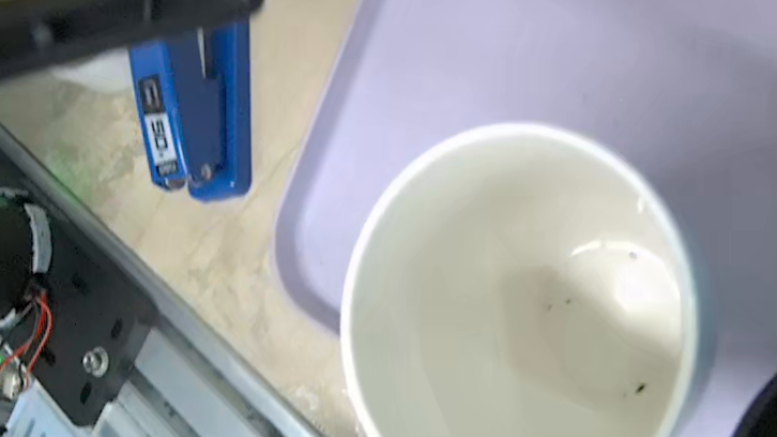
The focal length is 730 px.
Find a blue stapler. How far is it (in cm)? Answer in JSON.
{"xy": [189, 71], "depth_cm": 31.4}
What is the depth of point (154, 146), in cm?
31.1
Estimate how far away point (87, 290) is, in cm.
36.6
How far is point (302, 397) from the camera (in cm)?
31.0
